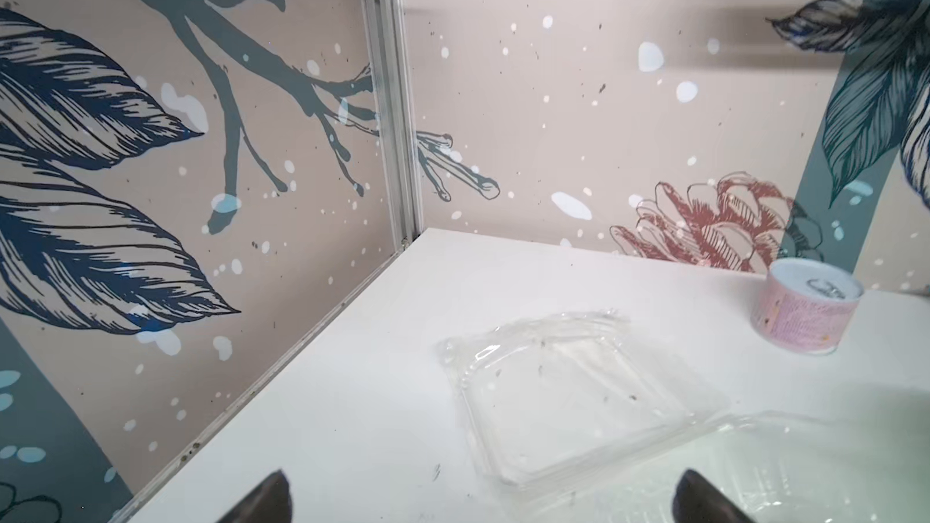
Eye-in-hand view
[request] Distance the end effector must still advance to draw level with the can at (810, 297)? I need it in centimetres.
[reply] The can at (810, 297): 25.0 cm.
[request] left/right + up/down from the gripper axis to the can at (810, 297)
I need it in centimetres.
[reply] Go 30.7 cm to the right and 10.0 cm down.
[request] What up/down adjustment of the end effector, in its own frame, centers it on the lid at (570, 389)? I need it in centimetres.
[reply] For the arm to point straight at the lid at (570, 389), its up/down shift in the tool frame is 16.5 cm down.
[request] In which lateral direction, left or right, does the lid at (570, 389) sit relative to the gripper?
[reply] Right!
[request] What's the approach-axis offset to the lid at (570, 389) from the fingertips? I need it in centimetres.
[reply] About 20.7 cm.
